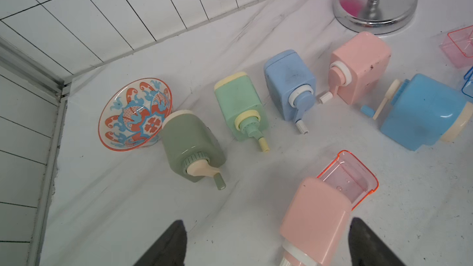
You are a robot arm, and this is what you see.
Need depth of the pink tray at (349,178) from the camera. [inches] 11.4
Compute the depth of the pink sharpener at (313,225) in camera coordinates. [inches] 8.0
Where is the pink sharpener at (313,225) left-right relative to the gripper fingers, and how far, in inches? Positive means left. -2.0
To center the gripper on the pink tray at (349,178), go left or right? right
